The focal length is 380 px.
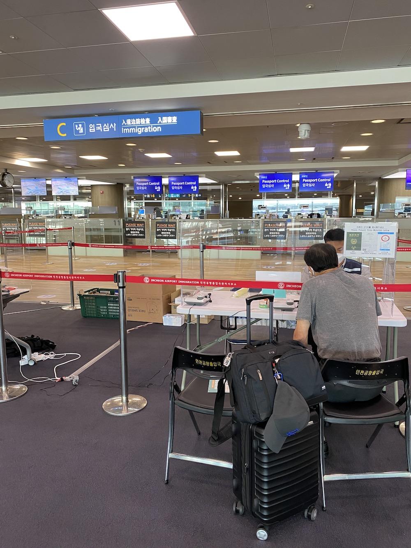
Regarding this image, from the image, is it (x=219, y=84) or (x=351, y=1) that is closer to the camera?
(x=351, y=1)

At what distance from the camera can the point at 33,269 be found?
1030 centimetres

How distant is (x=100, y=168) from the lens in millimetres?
13641

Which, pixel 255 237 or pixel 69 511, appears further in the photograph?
pixel 255 237

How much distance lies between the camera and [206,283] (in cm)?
356

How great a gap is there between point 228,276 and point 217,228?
3546 millimetres

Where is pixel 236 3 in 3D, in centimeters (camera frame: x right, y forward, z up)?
(23, 288, 204)

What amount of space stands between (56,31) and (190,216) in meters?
12.3

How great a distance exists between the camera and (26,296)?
727cm

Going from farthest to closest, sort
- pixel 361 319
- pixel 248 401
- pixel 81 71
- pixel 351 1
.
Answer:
1. pixel 81 71
2. pixel 351 1
3. pixel 361 319
4. pixel 248 401

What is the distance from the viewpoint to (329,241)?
354 cm

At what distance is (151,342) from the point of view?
15.1 ft

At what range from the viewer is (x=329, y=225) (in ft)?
24.8

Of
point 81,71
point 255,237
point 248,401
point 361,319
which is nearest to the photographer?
point 248,401

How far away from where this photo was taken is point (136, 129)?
492 cm

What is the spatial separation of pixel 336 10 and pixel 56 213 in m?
17.9

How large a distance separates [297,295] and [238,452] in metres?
1.86

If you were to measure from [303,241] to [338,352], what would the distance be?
326 inches

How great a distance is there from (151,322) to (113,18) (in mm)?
3625

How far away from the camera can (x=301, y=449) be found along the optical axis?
1.83 m

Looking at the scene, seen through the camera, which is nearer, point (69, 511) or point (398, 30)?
point (69, 511)

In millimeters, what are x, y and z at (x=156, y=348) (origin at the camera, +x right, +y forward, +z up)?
(-561, 4398, -857)

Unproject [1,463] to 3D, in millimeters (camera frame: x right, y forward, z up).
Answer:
(-1259, 2361, -1169)
